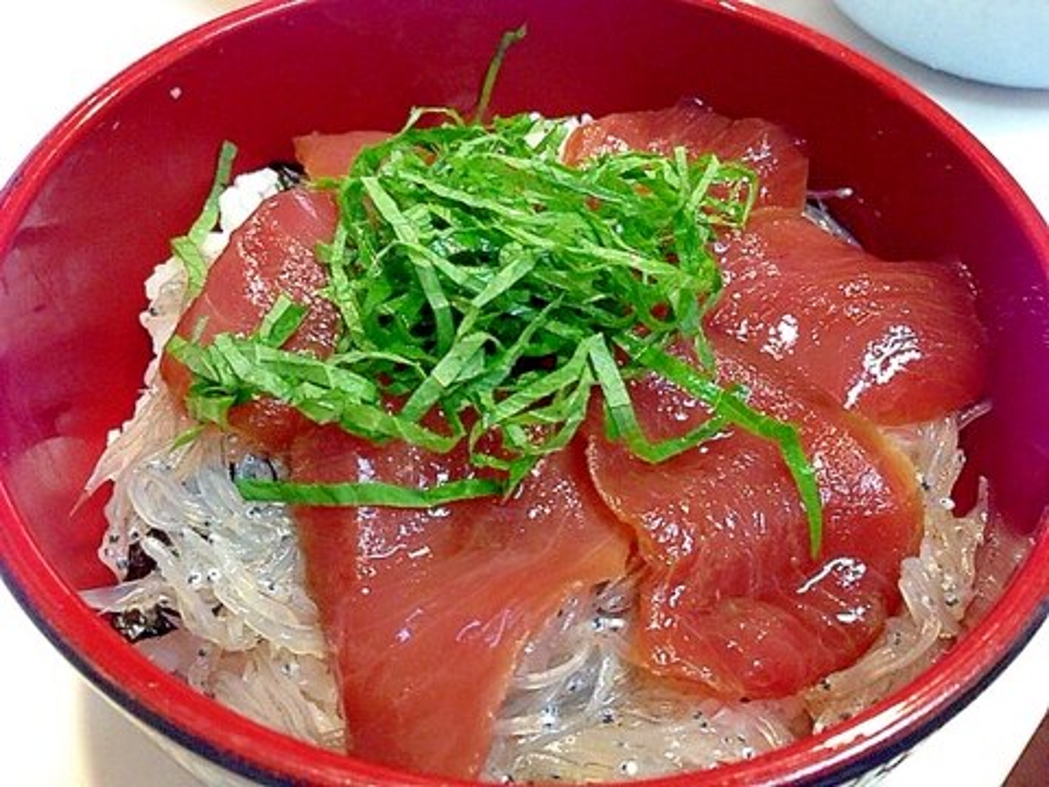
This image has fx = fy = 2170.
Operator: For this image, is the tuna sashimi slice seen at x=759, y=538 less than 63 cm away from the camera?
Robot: Yes.
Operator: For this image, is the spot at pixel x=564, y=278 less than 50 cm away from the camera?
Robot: Yes.
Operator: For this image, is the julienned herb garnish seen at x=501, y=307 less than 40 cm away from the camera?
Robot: Yes.
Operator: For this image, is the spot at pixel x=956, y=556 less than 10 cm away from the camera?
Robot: No.
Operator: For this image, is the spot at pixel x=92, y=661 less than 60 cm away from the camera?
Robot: Yes.
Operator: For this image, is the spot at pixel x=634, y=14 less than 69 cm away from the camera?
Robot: Yes.
